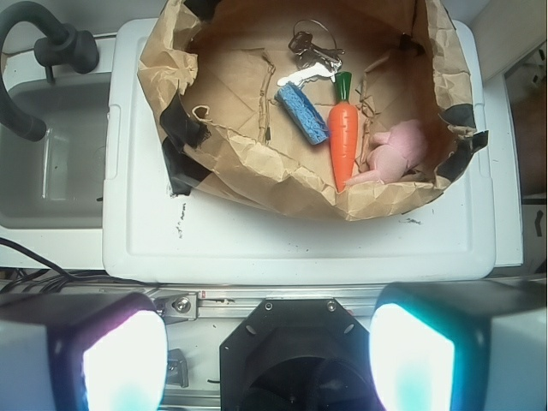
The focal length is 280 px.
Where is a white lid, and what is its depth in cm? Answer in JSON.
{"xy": [290, 240], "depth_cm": 29.6}
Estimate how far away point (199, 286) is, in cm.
29.8
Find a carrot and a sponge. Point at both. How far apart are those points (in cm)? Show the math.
Carrot: at (343, 137), depth ≈ 28.5 cm
Sponge: at (303, 114), depth ≈ 28.3 cm
Offset across the image ≈ 4.7 cm
Depth offset = 28.5 - 28.3 = 0.2 cm
Total distance = √(offset across the image² + depth offset²) = √(4.7² + 0.2²) = 4.7 cm
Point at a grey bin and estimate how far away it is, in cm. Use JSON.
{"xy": [50, 163], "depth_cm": 33.0}
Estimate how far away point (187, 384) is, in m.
0.29
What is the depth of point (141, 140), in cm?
30.8
